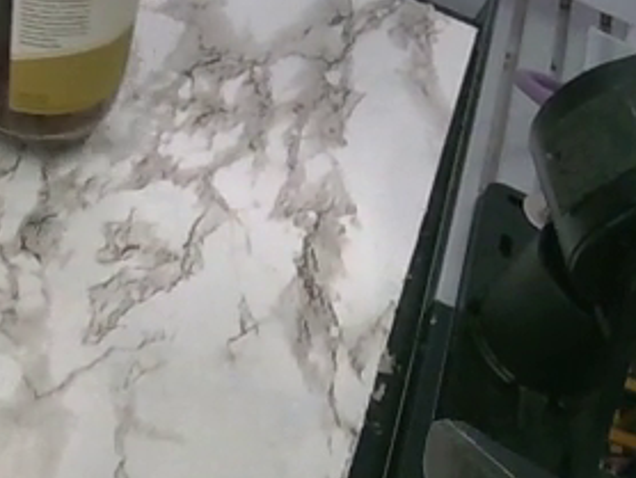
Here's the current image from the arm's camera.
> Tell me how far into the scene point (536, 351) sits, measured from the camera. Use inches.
15.0 in.
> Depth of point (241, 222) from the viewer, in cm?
41.4 cm.
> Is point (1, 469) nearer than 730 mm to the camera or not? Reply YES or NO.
YES.
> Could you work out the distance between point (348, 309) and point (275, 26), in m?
0.194 m.
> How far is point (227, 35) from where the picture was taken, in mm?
500 mm.
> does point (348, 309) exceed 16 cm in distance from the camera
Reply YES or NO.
YES.
